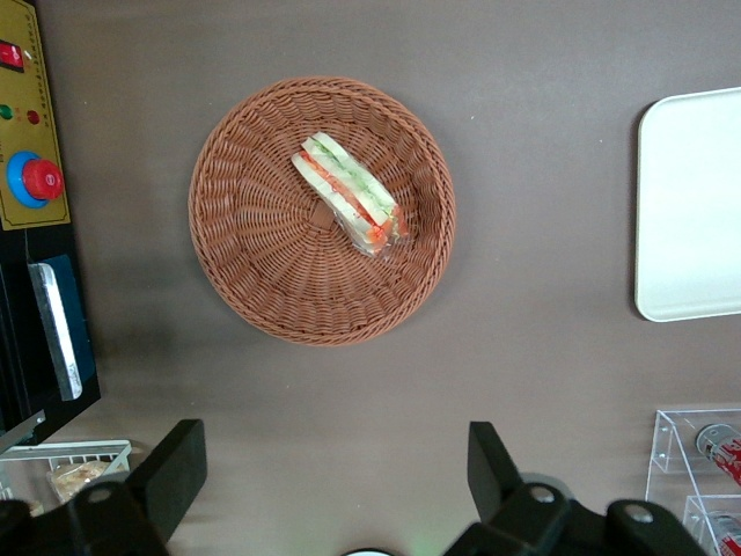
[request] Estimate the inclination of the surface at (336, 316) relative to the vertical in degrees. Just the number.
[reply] 40
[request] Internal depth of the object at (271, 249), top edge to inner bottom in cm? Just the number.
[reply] 4.2
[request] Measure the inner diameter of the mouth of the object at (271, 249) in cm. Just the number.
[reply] 27.4
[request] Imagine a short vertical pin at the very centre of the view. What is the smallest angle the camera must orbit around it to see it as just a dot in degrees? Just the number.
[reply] 14
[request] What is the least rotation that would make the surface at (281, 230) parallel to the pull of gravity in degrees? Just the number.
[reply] 87
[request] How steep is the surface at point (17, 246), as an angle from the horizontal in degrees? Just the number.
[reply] 89
